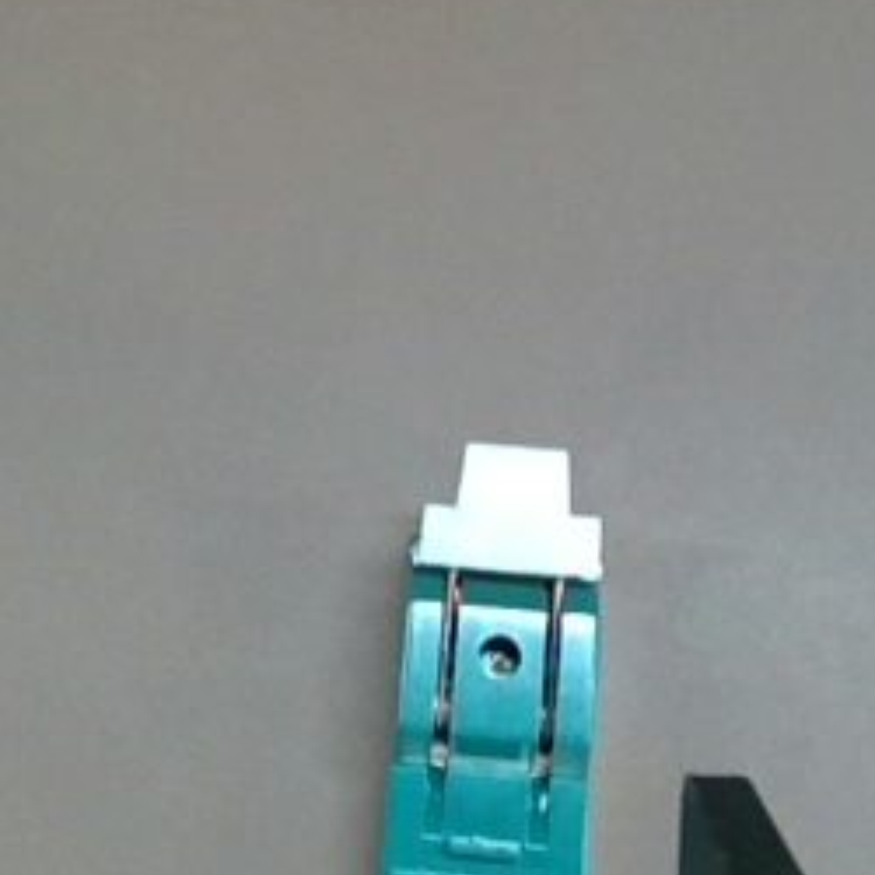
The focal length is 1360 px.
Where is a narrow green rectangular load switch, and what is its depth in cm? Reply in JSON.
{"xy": [481, 869], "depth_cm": 28.2}
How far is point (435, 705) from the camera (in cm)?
27.8
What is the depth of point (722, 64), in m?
0.372
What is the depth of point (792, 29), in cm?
37.4
